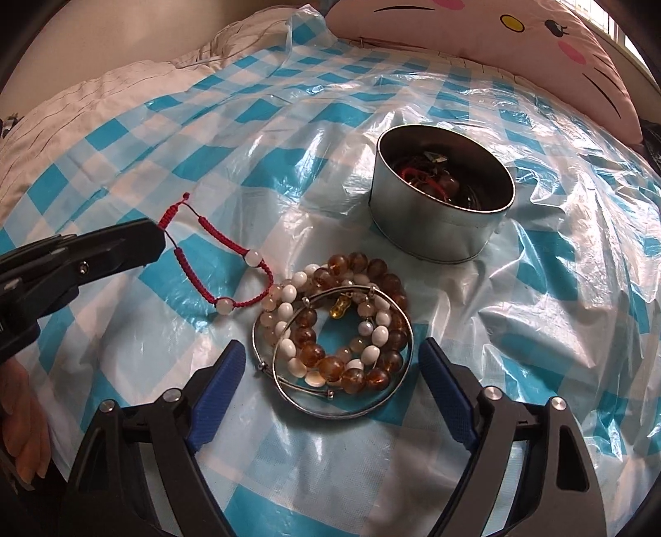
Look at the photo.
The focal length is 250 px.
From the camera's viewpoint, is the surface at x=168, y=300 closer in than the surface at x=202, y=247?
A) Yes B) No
A) Yes
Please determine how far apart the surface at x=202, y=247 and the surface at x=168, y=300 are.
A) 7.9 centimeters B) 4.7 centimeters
B) 4.7 centimeters
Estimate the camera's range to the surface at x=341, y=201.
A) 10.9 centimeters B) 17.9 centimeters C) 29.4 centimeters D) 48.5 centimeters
B) 17.9 centimeters
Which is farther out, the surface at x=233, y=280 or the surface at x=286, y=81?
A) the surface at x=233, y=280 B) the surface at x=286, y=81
B) the surface at x=286, y=81
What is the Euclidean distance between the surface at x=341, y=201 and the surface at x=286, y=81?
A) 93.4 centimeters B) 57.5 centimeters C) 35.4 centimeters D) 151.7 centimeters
C) 35.4 centimeters
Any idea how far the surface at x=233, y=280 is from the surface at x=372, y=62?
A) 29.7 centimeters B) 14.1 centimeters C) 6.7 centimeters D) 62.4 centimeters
D) 62.4 centimeters
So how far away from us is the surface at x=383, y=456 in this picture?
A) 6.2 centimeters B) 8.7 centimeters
B) 8.7 centimeters
